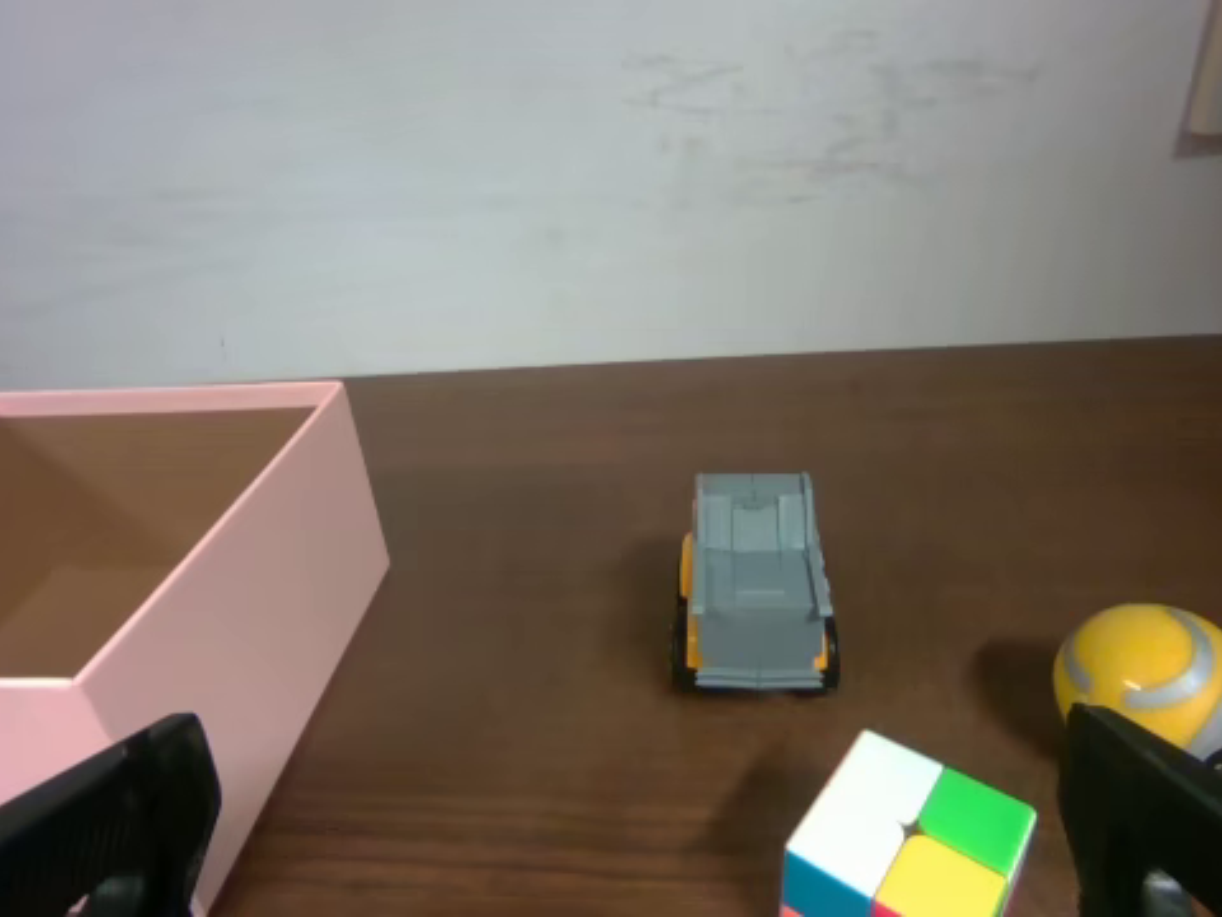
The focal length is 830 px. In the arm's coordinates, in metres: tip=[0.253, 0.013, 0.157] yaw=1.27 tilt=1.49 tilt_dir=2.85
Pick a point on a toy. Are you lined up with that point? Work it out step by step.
Toy: at (907, 849)
Spot straight below the gripper: below the image
Gap right in the image ≈ 0.067 m
Gap up in the image ≈ 0.071 m
Image right, in the arm's axes = (cos(yaw), sin(yaw)) = (cos(1.27), sin(1.27)) = (0.296, 0.955)
Image up, in the arm's axes = (-sin(yaw), cos(yaw)) = (-0.955, 0.296)
Move = gap right × image right + gap up × image up = 0.067 × (0.296, 0.955) + 0.071 × (-0.955, 0.296) = (-0.048, 0.085) m
New position = tip + move = (0.253, 0.013) + (-0.048, 0.085) = (0.205, 0.098) m
Length of the move = √((-0.048)² + 0.085²) = 0.098 m
Lined up (within 0.02 m)? 0.098 ≥ 0.02, so no
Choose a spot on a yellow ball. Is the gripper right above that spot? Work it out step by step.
Yellow ball: at (1149, 663)
Spot straight below the gripper: below the image
Gap right in the image ≈ 0.162 m
Gap up in the image ≈ 0.131 m
Image right, in the arm's axes = (cos(yaw), sin(yaw)) = (cos(1.27), sin(1.27)) = (0.296, 0.955)
Image up, in the arm's axes = (-sin(yaw), cos(yaw)) = (-0.955, 0.296)
Move = gap right × image right + gap up × image up = 0.162 × (0.296, 0.955) + 0.131 × (-0.955, 0.296) = (-0.077, 0.193) m
New position = tip + move = (0.253, 0.013) + (-0.077, 0.193) = (0.176, 0.206) m
Length of the move = √((-0.077)² + 0.193²) = 0.208 m
Lined up (within 0.02 m)? 0.208 ≥ 0.02, so no
